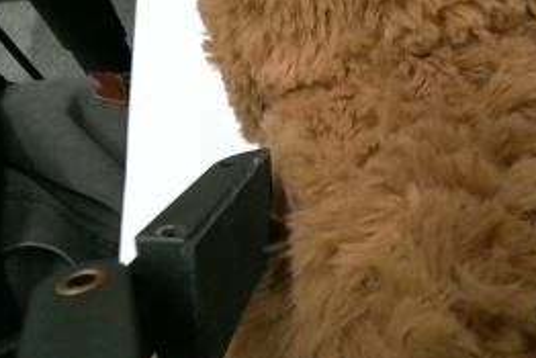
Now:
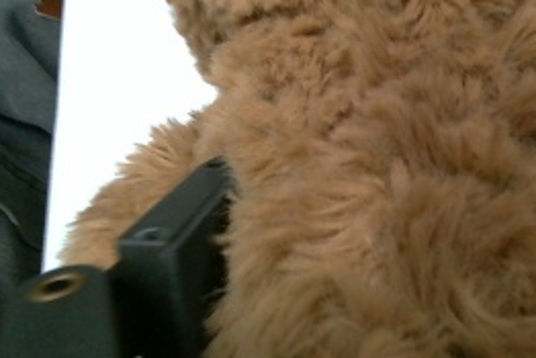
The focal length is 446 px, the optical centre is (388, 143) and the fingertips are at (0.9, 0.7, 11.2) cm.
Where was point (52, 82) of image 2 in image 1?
[108, 156]
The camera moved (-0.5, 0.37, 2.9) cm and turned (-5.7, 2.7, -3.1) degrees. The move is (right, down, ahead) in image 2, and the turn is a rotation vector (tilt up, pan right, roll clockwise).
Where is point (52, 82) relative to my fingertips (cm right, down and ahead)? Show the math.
Same point in image 1: (108, 156)
Lens distortion: small
Without the rotation = (108, 156) rotated by (5.7, -2.7, 3.1) degrees = (78, 95)
Shift in x = 78 - 52 = 26 px
Pixels from centre = 78 - 388 = -310 px
Depth = (focal length * move right - pixels from centre * move ahead) / shift = (446 * (-0.5) - (-310) * 2.9) / 26 = (-223 - (-899)) / 26 = 676 / 26 = 26.0 cm
Right of the camera ~ -19.8 cm
Down from the camera ~ -3.6 cm
From the fingertips = (right, down, depth) - fingertips = (-19.8, -3.6, 26.0) - (0.9, 0.7, 11.2) = (-20.7, -4.3, 14.8) cm
Would closing now pinch that exact spot? no
